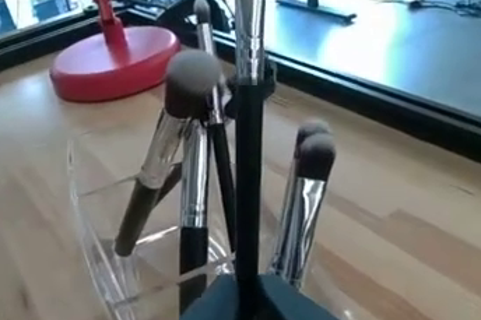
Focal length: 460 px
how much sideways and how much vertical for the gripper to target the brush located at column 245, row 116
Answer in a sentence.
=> The alignment correction needed for the brush located at column 245, row 116 in the tool frame is 3 mm to the left and 42 mm up.
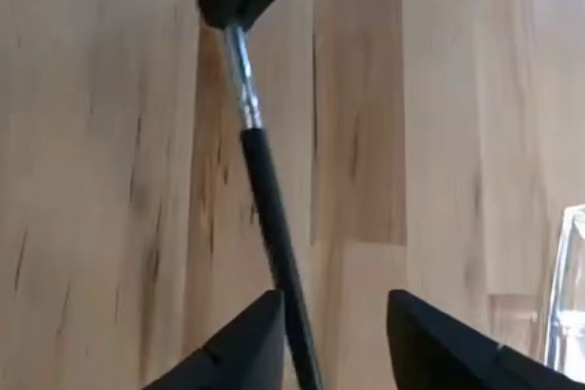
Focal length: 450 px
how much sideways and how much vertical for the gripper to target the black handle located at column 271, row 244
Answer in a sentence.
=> The alignment correction needed for the black handle located at column 271, row 244 in the tool frame is 19 mm to the left and 7 mm up.
